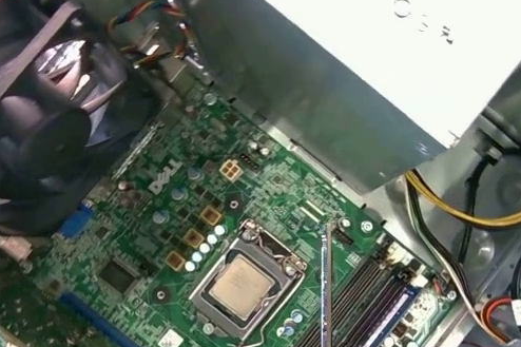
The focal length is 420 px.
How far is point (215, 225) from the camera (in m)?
0.270
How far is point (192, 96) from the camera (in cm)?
27.2
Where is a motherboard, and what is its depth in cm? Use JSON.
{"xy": [166, 312], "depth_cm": 26.9}
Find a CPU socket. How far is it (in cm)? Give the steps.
Location: (256, 275)
Edge pixels: (215, 330), (279, 242)
Size in pixels = sqrt((279 - 215)^2 + (330 - 242)^2) = 109 px
True size: about 6.9 cm
Depth = focal length * true size / size in pixels = 420 * 6.9 / 109 = 26.6 cm
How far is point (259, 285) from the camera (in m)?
0.267
